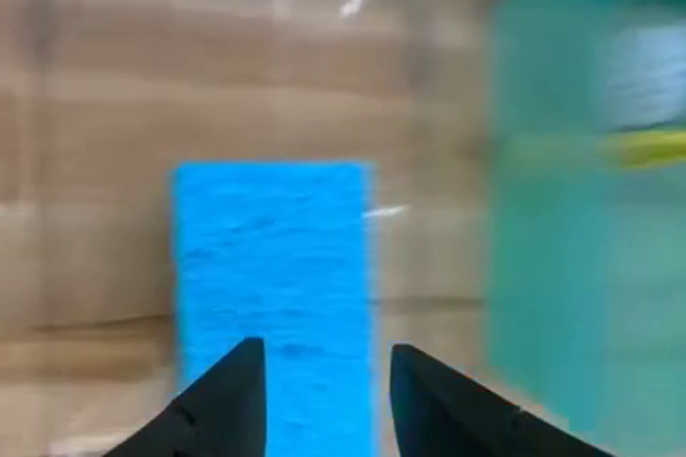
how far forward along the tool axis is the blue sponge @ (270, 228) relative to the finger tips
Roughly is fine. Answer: ~5 cm.
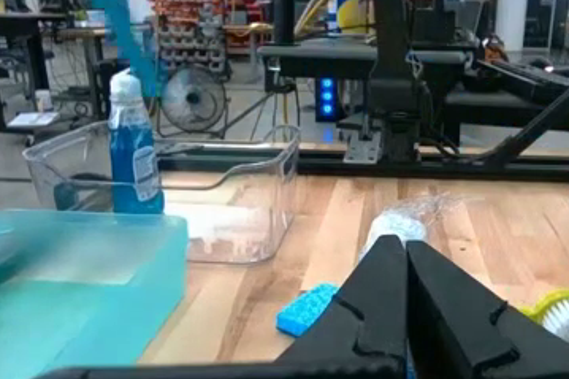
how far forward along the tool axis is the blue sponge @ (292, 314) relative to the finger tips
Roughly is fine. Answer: ~27 cm.
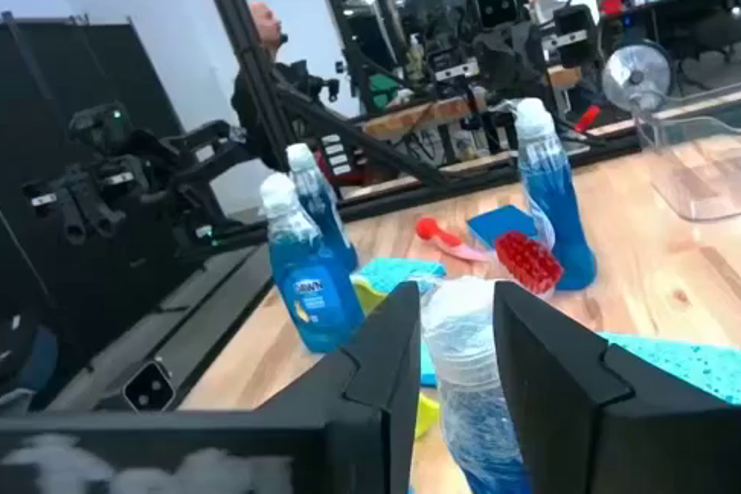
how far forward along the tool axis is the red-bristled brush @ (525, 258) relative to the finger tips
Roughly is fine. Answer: ~29 cm.
